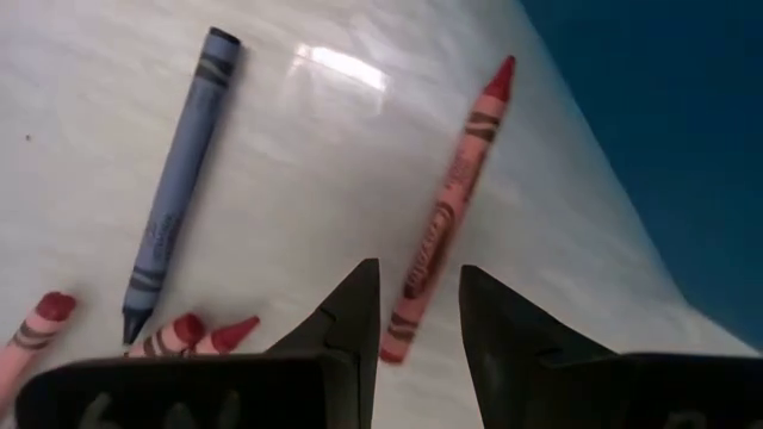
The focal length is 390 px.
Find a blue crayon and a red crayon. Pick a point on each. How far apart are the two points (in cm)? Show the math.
Blue crayon: pixel (179, 191), depth ≈ 10.7 cm
Red crayon: pixel (451, 232), depth ≈ 10.6 cm
Offset in the image plane ≈ 7.7 cm
Depth offset = 10.7 − 10.6 = 0.1 cm
Straight-line distance = √(offset in the image plane² + depth offset²) = √(7.7² + 0.1²) = 7.7 cm
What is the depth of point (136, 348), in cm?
12.0
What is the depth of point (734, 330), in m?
0.108
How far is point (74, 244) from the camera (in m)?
0.120
